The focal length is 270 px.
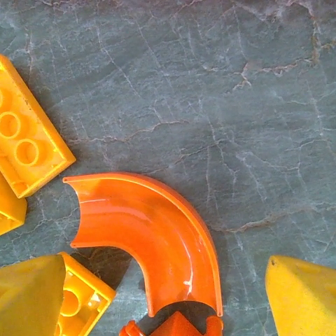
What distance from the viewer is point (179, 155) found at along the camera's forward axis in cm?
13.0

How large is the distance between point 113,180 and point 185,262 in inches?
1.95

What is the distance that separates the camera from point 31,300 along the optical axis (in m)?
0.072

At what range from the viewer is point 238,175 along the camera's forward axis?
0.414 feet

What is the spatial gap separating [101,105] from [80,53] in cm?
2.8

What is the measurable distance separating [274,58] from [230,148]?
0.045 metres

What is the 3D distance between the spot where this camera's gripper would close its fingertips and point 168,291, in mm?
40

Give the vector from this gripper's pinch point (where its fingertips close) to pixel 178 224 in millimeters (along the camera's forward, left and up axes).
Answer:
(28, -5, 9)

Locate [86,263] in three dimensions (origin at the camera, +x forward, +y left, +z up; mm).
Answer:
(140, 42, -49)

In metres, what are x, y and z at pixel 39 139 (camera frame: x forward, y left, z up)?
(0.128, 0.061, 0.014)

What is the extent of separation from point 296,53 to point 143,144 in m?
0.080

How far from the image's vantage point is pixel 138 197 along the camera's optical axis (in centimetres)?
12.3

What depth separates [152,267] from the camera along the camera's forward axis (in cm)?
12.4

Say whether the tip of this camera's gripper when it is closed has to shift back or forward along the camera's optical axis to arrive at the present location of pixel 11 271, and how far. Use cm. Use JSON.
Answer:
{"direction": "back", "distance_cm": 1.7}

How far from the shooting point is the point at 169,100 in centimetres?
12.9

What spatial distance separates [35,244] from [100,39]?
0.111 metres

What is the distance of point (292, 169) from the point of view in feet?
0.402

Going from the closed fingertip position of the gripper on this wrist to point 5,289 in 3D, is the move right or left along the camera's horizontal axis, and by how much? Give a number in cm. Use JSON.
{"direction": "left", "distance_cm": 4.0}

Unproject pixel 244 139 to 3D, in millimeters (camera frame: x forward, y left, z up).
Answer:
(125, -35, 13)

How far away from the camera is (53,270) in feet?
0.274

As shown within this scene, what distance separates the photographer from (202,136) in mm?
128

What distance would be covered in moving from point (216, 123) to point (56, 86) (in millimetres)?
82
